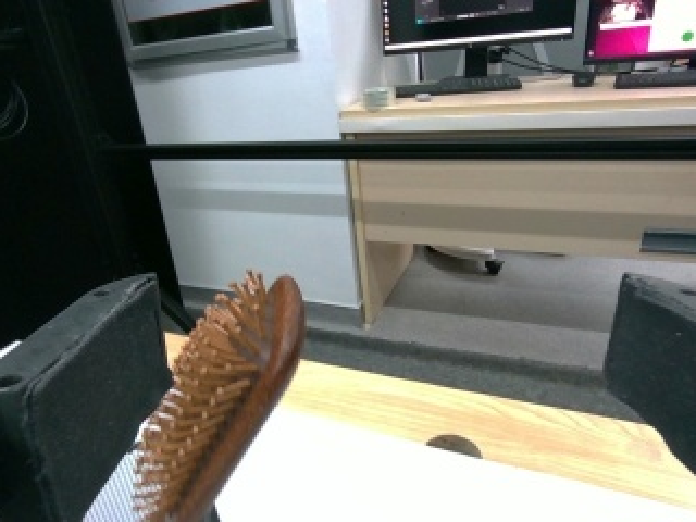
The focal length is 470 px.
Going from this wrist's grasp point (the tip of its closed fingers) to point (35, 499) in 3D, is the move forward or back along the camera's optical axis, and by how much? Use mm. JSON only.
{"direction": "back", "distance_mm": 52}

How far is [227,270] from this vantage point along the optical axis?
1756 millimetres

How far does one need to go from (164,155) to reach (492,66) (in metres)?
1.15

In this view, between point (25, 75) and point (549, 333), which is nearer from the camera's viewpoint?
point (25, 75)

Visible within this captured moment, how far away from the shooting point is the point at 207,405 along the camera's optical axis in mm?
186

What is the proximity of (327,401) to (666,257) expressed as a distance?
1.14 meters

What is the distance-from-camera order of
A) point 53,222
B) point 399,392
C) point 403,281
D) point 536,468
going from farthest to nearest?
1. point 403,281
2. point 53,222
3. point 399,392
4. point 536,468

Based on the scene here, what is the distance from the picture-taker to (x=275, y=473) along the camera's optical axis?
0.38 metres

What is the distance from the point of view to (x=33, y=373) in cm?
6.1

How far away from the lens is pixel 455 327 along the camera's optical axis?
5.367 feet

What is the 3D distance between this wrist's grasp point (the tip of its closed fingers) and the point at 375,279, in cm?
156.6

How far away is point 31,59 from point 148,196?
0.47 metres

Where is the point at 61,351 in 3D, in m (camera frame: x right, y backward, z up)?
(-0.040, -0.066, -0.013)

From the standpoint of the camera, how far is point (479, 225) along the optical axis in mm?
1386

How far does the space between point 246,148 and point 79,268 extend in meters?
0.81

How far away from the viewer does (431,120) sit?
1.21 metres

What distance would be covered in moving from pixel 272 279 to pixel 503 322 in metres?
0.82

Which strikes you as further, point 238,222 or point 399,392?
point 238,222

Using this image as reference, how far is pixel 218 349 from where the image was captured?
195 mm

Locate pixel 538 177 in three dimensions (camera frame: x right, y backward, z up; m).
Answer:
(0.503, -1.251, 0.221)

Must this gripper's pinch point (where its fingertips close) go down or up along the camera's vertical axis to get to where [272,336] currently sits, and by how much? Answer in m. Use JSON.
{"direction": "down", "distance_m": 0.022}

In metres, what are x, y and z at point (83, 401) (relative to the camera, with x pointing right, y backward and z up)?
(-0.039, -0.068, -0.021)

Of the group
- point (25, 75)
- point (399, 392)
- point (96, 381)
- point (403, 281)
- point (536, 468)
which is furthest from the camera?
point (403, 281)

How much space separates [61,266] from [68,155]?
0.36m

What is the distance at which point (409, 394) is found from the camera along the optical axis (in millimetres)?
470

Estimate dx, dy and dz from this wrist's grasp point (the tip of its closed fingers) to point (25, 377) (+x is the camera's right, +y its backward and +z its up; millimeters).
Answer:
(-49, 53, -6)

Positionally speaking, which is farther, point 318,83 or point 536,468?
point 318,83
